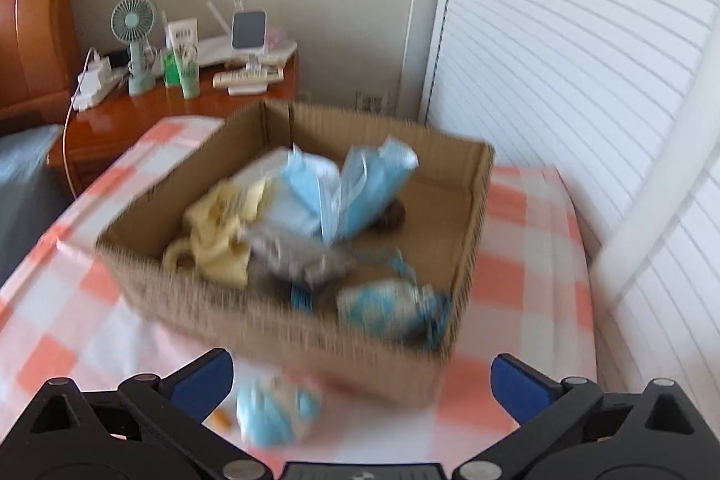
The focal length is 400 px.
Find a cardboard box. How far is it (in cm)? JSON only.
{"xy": [444, 197], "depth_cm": 39.7}
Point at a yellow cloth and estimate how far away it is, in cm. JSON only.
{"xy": [216, 219], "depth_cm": 32.1}
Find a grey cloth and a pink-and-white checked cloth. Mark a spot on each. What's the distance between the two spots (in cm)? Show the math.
Grey cloth: at (297, 260), depth ~ 27.6 cm
Pink-and-white checked cloth: at (61, 319), depth ~ 28.2 cm
Difference across the image ~ 23.3 cm
Depth difference = 28.2 - 27.6 = 0.6 cm
Straight-line distance = sqrt(difference across the image**2 + depth difference**2) = sqrt(23.3**2 + 0.6**2) = 23.3 cm
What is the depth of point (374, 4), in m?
0.828
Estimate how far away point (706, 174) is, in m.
0.217
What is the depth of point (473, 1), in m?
0.646
